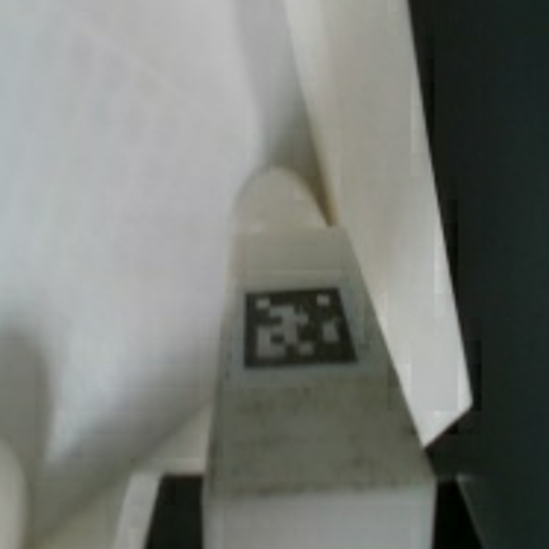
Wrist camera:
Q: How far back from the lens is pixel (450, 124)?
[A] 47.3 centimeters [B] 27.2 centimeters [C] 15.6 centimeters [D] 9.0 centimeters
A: [C] 15.6 centimeters
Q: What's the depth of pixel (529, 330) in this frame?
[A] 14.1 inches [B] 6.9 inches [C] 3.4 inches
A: [B] 6.9 inches
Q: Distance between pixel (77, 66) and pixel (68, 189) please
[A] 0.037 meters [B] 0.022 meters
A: [B] 0.022 meters
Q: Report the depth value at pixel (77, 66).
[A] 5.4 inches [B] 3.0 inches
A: [A] 5.4 inches
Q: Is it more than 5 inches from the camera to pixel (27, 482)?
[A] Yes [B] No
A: [A] Yes
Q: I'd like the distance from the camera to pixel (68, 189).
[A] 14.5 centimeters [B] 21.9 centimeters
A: [A] 14.5 centimeters
